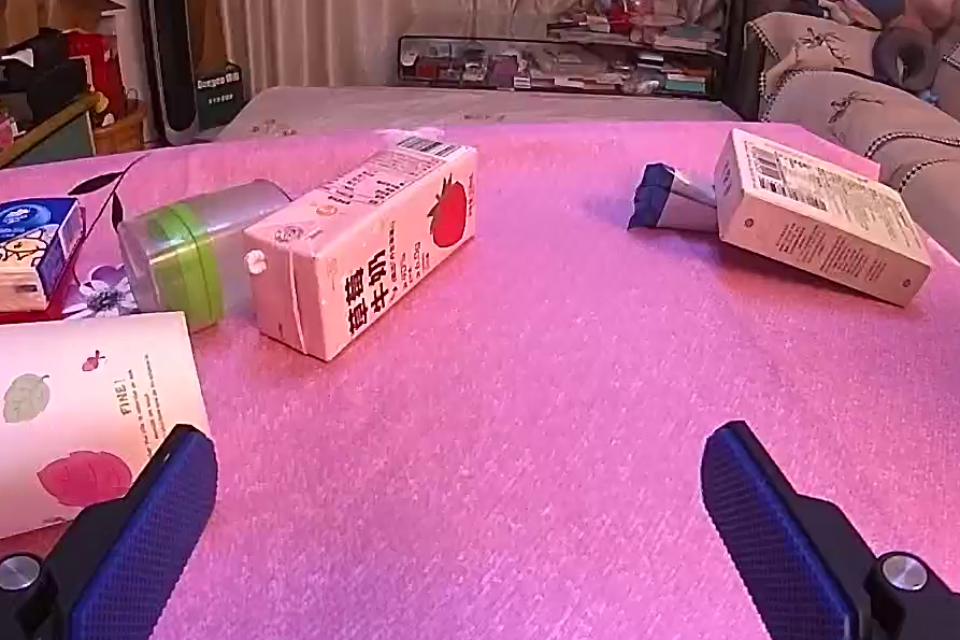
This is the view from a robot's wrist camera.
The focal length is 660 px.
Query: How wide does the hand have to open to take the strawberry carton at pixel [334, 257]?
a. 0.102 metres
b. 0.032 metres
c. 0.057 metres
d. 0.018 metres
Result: c
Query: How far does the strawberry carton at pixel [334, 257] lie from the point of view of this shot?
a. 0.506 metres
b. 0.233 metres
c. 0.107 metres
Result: b
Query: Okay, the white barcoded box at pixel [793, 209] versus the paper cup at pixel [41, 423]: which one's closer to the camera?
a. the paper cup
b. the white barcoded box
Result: a
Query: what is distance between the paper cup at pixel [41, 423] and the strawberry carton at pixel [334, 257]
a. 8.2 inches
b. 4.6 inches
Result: b
